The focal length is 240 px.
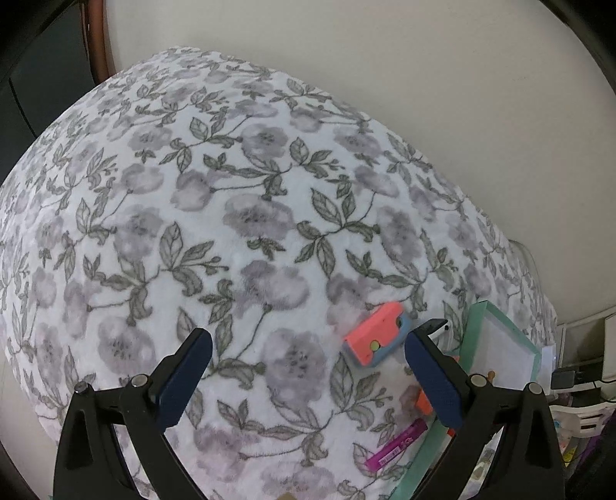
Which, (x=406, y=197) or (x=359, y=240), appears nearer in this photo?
(x=359, y=240)

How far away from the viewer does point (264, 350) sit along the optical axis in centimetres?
20.1

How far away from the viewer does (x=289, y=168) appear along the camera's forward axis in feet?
0.895

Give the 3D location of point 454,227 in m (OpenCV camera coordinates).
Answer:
(0.228, -0.057, 0.310)

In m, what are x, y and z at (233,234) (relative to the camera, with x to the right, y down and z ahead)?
(-0.074, -0.030, 0.230)

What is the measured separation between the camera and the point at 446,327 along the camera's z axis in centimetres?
21.5

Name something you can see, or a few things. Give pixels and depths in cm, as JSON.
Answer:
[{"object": "purple case", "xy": [397, 446], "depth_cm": 18.2}, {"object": "pink box", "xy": [375, 335], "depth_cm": 20.8}, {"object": "tray", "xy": [474, 338], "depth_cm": 22.9}, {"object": "floral cloth", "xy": [231, 230], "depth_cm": 23.0}]

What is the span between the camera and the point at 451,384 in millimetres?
65

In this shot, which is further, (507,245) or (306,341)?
(507,245)

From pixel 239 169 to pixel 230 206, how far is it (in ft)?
0.180

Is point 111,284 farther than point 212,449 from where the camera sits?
Yes

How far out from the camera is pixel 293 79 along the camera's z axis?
13.85 inches

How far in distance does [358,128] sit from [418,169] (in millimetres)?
118

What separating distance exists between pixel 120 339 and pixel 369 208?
31.4cm

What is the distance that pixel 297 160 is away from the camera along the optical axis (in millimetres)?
279

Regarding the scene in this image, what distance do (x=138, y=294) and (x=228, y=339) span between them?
0.102 m

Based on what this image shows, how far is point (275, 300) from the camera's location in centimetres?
21.9

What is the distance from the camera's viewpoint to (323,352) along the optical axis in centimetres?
21.3
